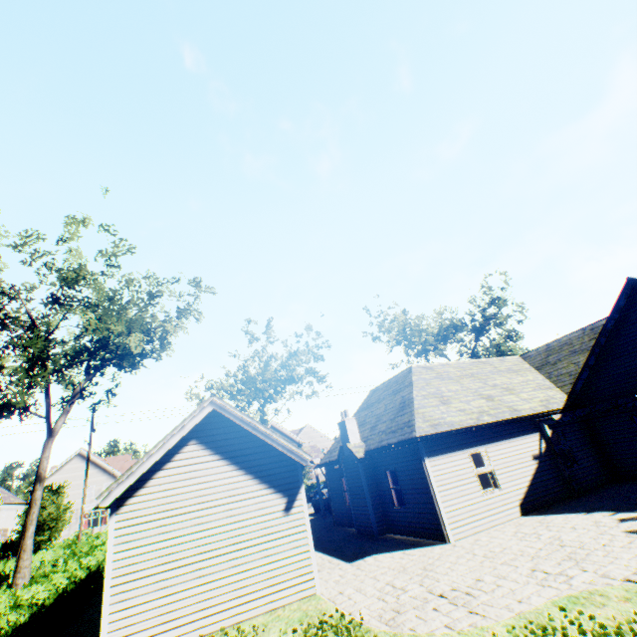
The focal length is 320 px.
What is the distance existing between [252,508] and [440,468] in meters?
7.02

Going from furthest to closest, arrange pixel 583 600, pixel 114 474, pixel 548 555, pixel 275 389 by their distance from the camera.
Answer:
pixel 114 474
pixel 275 389
pixel 548 555
pixel 583 600

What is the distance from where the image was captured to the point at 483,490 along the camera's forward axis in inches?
493

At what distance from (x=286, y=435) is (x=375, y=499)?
44547mm

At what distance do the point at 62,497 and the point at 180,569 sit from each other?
3586 cm

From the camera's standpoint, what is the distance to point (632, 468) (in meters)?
14.1

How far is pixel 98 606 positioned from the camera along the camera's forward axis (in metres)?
12.5

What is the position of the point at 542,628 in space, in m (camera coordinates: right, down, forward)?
(3.61, 4.99, 5.12)

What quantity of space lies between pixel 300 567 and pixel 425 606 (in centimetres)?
370

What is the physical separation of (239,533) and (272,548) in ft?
3.38

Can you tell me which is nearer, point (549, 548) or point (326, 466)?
point (549, 548)

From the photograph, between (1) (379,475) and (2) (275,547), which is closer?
(2) (275,547)

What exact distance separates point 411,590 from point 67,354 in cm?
2964

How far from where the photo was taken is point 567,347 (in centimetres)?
1992

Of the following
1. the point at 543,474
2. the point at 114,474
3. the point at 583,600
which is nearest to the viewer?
the point at 583,600

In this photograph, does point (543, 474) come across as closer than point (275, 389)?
Yes

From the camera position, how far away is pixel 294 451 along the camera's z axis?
392 inches

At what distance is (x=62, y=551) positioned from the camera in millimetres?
20938

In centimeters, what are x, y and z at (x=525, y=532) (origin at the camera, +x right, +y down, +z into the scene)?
(657, 682, 1012)

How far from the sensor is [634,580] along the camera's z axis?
6.01 meters

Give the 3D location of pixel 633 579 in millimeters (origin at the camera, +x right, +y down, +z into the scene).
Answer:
(5985, 4964, 6051)

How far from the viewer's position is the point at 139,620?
747 cm

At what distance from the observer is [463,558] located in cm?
905
